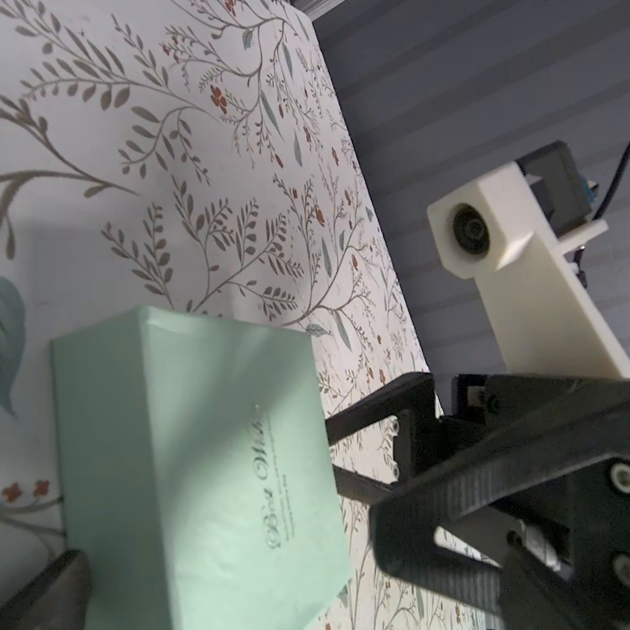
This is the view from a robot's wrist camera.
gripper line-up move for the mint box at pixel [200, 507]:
21 millimeters to the left, 11 millimeters up
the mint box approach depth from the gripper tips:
7 millimeters
